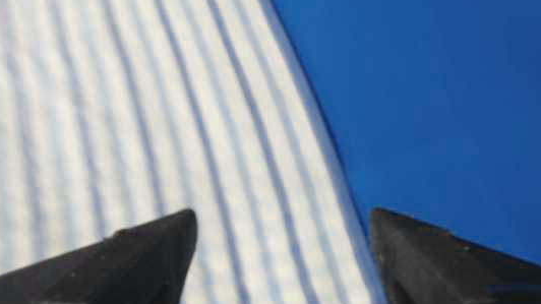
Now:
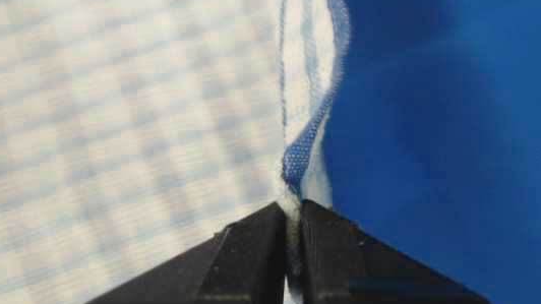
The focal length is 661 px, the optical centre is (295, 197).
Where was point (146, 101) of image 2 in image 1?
[116, 226]
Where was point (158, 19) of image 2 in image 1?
[131, 163]
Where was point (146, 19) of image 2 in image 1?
[122, 162]
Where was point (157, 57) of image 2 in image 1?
[127, 192]
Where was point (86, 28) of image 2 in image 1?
[73, 167]
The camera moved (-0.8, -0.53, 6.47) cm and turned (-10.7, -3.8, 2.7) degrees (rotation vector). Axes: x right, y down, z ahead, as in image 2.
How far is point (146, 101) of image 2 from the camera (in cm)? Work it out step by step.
Match in image 1: (116, 226)
Lens distortion: small
Without the rotation = (116, 226) rotated by (10.7, 3.8, -2.7) degrees = (160, 110)
Parallax in x = 160 - 146 = 14 px
Pixels from centre = 160 - 295 = -135 px
Depth = (focal length × move right - pixels from centre × move ahead) / parallax = (661 × (-0.8) - (-135) × 6.47) / 14 = (-528.8 - (-873.45)) / 14 = 344.65 / 14 = 24.6 cm
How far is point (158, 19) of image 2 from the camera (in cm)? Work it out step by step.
Match in image 1: (131, 163)
Lens distortion: small
Without the rotation = (131, 163) rotated by (10.7, 3.8, -2.7) degrees = (169, 45)
Parallax in y = 45 - 19 = 26 px
Pixels from centre = 45 - 197 = -152 px
Depth = (focal length × move down - pixels from centre × move ahead) / parallax = (661 × (-0.53) - (-152) × 6.47) / 26 = (-350.33 - (-983.44)) / 26 = 633.11 / 26 = 24.4 cm
